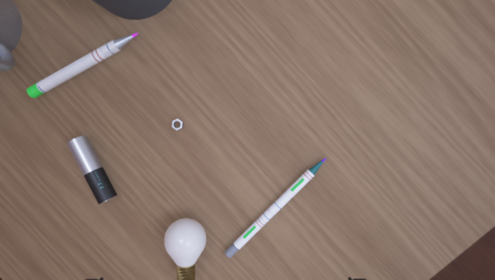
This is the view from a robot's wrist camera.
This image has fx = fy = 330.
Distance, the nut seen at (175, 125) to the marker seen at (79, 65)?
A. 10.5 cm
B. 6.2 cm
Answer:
A. 10.5 cm
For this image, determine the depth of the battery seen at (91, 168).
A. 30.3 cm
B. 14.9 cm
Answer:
A. 30.3 cm
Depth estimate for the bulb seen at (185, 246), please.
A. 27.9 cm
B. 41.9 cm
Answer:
A. 27.9 cm
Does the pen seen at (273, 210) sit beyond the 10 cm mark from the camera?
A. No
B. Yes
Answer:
B. Yes
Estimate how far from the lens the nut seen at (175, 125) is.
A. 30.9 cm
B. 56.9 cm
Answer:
A. 30.9 cm
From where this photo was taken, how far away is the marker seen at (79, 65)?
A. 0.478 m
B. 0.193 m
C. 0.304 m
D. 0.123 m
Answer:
C. 0.304 m
